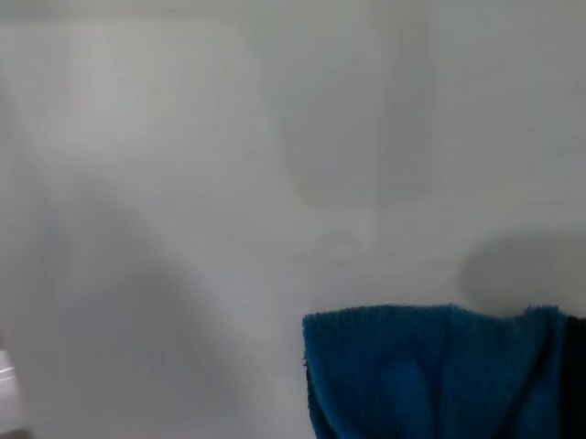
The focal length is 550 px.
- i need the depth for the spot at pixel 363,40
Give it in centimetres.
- approximately 22.7 centimetres
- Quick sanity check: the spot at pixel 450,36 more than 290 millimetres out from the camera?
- no
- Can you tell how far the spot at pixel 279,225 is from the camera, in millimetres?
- approximately 231 millimetres
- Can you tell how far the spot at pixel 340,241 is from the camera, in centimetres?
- approximately 22.8 centimetres
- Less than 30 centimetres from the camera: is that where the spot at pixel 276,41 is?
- yes
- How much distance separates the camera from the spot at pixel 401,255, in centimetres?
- approximately 22.5 centimetres
